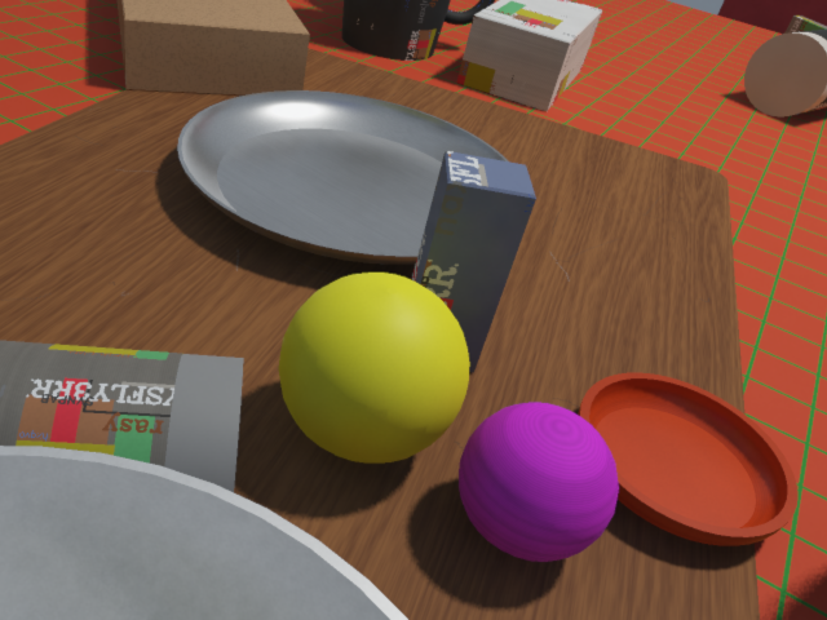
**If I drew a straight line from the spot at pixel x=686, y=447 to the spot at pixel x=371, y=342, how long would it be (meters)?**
0.131

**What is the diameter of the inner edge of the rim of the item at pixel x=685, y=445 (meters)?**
0.063

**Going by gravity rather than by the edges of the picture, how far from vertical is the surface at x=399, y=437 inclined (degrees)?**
0

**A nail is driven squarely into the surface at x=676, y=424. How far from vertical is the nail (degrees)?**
0

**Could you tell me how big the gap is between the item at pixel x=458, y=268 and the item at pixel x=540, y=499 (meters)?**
0.045

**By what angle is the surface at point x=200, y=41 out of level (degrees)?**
90

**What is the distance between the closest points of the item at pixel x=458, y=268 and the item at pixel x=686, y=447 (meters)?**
0.038

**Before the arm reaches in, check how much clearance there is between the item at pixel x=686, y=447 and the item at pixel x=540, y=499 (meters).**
0.011

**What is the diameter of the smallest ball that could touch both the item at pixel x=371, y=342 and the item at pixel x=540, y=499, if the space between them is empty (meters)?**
0.006

